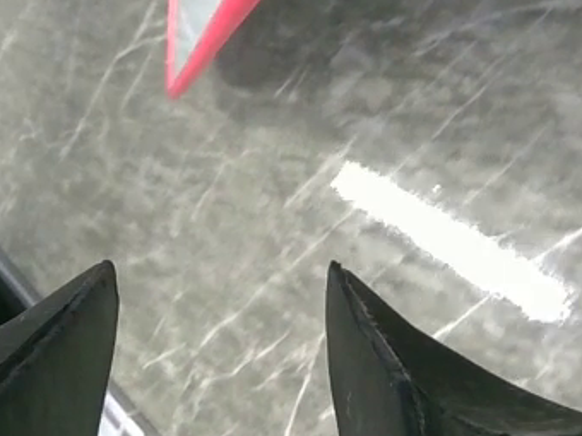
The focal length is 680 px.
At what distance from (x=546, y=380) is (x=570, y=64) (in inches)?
5.29

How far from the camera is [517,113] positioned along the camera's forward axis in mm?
299

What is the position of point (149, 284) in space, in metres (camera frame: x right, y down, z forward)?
(-0.098, 0.046, 0.461)

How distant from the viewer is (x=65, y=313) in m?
0.11

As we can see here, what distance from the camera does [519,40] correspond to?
0.974 feet

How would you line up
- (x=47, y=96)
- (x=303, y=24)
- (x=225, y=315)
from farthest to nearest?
1. (x=47, y=96)
2. (x=225, y=315)
3. (x=303, y=24)

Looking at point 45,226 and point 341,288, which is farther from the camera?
point 45,226

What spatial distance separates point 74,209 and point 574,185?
0.36m

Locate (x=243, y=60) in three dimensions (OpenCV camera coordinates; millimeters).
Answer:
(-28, -93, 396)

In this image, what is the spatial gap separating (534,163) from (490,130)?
25 millimetres

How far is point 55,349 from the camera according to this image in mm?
101

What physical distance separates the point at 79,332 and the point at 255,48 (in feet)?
0.98

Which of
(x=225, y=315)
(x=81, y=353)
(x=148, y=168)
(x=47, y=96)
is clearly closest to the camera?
(x=81, y=353)

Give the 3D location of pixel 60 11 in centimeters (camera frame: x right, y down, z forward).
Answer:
(-18.1, -16.2, 51.1)

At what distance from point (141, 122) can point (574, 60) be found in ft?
0.92

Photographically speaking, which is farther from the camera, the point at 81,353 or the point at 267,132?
the point at 267,132

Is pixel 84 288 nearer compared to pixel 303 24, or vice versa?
pixel 84 288

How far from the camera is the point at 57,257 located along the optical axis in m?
0.53

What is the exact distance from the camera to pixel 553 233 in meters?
0.29

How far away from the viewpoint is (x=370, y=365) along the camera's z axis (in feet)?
0.31

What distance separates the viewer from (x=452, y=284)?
32.3 centimetres

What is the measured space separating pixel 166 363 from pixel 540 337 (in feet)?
0.82

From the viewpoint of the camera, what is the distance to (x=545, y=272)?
29.6 centimetres
